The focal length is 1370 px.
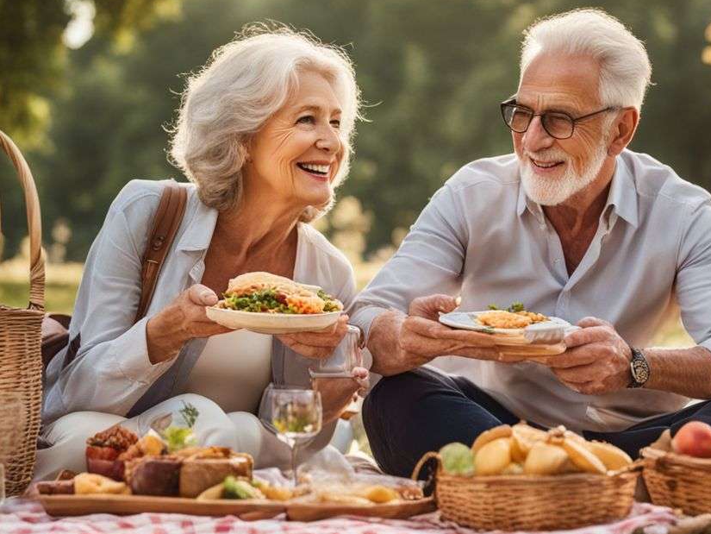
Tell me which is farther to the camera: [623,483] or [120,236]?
[120,236]

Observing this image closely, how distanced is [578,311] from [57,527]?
2.40 meters

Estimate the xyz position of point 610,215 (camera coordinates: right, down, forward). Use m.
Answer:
(1.05, -0.21, 5.61)

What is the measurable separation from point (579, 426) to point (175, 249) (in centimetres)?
180

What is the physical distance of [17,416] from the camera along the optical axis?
15.9 ft

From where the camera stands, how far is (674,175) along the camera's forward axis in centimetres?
580

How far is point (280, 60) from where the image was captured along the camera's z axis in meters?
5.58

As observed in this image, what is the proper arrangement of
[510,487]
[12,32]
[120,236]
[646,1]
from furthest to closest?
[646,1], [12,32], [120,236], [510,487]

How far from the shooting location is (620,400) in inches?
219

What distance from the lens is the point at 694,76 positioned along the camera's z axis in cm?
3839

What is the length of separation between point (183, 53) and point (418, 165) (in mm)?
9842

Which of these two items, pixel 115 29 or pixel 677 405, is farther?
pixel 115 29

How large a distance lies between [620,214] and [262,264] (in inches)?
59.0

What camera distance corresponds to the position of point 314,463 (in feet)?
18.0

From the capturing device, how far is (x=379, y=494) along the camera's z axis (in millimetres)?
4484

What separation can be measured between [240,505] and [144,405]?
1202mm

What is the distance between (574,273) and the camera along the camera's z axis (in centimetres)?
561

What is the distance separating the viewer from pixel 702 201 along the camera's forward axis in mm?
5667

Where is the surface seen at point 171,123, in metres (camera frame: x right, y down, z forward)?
(-5.76, -4.47, 43.12)

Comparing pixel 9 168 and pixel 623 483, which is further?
pixel 9 168

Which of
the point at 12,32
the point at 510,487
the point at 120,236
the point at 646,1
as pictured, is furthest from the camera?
the point at 646,1

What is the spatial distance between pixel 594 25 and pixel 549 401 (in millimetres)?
1549

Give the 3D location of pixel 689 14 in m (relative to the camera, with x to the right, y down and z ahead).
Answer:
(9.62, -7.29, 39.20)
